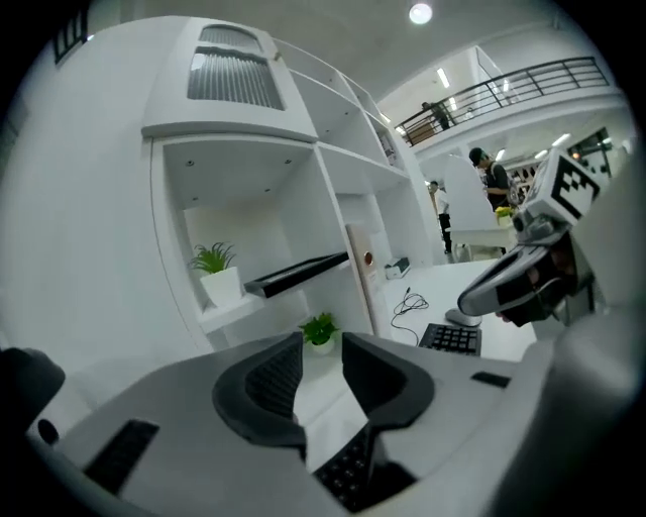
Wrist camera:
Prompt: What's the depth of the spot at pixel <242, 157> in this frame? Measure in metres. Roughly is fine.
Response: About 0.22 m from the camera.

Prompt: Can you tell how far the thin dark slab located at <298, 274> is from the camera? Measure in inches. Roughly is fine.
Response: I'd say 8 in.

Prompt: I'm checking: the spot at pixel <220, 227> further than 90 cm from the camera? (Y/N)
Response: N

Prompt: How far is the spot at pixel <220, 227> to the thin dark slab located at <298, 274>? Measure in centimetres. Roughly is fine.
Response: Looks like 36 cm.

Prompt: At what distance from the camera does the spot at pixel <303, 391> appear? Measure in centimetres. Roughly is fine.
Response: 27 cm or so.

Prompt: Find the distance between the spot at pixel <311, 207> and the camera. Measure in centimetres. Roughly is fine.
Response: It's roughly 33 cm from the lens.

